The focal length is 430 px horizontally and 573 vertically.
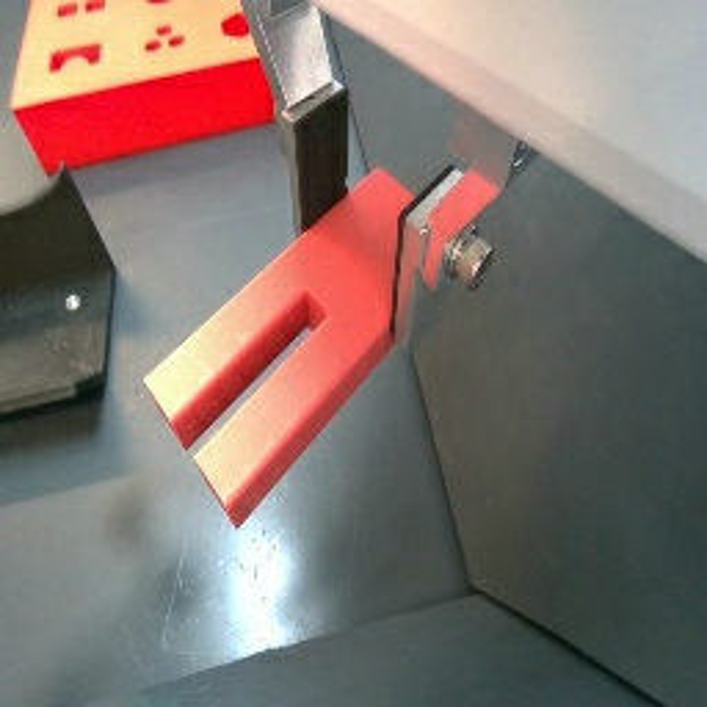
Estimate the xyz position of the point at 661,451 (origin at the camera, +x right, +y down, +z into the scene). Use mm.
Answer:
(127, 30, 172)

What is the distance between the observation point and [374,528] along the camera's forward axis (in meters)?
0.246

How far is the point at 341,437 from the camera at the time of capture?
0.886ft

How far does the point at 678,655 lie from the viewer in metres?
0.158

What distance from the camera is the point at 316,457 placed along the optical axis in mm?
265

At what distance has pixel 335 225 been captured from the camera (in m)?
0.158

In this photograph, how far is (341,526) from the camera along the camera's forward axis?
9.73 inches

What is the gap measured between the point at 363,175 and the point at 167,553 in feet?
0.871

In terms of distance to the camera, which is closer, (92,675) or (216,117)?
(92,675)

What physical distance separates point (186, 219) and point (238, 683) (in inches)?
10.38

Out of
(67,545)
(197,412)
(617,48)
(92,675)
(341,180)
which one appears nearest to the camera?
(617,48)

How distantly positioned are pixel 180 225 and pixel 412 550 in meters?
0.260

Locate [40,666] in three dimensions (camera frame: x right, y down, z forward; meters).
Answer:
(-0.156, 0.120, 0.218)

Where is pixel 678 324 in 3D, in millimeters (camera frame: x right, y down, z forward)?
(136, -9, 175)

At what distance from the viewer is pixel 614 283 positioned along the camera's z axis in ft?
0.645

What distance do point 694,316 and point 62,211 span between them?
0.351 metres

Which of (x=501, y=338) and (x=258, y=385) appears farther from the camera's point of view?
(x=258, y=385)

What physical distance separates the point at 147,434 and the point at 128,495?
0.099 ft

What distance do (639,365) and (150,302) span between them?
303mm

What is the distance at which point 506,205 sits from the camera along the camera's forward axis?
0.250 m

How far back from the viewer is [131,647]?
0.727 ft

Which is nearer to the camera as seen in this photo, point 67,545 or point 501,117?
point 501,117

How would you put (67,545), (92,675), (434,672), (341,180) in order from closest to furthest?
(341,180) < (434,672) < (92,675) < (67,545)
